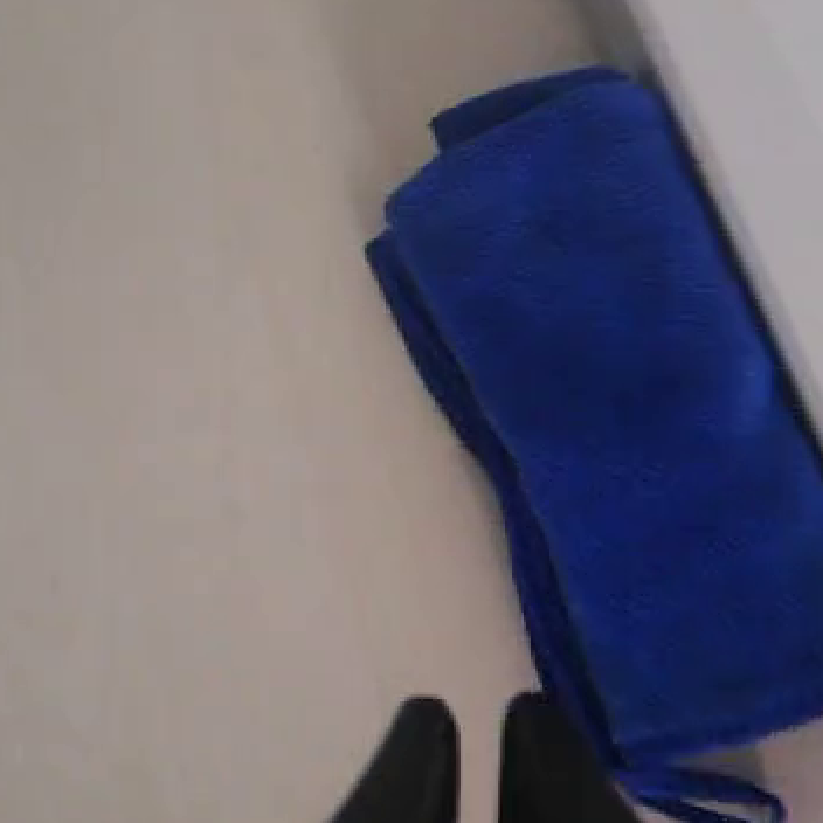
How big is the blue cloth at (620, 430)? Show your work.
Real size ≈ 15.4 cm
Endpoints: (472, 99), (758, 737)
Size in pixels = √((758 - 472)² + (737 - 99)²) = 699 px
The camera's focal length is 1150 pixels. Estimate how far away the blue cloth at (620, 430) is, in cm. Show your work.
Depth = focal length × real size / size in pixels = 1150 × 15.4 / 699 = 25.3 cm
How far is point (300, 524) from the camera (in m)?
0.278
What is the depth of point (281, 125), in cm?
30.0
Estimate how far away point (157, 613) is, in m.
0.276
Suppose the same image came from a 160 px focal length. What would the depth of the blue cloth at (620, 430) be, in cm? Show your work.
Depth = focal length × real size / size in pixels = 160 × 15.4 / 699 = 3.5 cm
